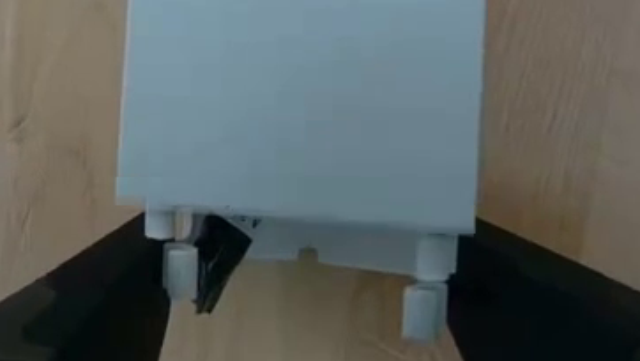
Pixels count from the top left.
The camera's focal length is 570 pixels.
Query: Does point (517, 64) or point (425, 57) sit farther from the camera?
Result: Point (517, 64).
Query: Depth to point (69, 246), please. A rough figure will do.
Result: About 135 millimetres.
Query: How much distance lies between point (425, 57) and point (435, 25), point to point? A rough figure will do.
Result: About 5 millimetres.
Query: How far would I have to move to get from point (69, 246) to point (623, 39) in a straight line? A rough figure will do.
Result: About 133 millimetres.
Query: Camera-to-point (43, 75) range? A rough figure will do.
Result: About 134 millimetres.
Query: In terms of depth, which comes first from the camera: point (435, 25) or point (623, 39)?
Result: Point (435, 25).
Query: What distance separates point (335, 25) from the camera? A rough figure will do.
Result: About 80 millimetres.
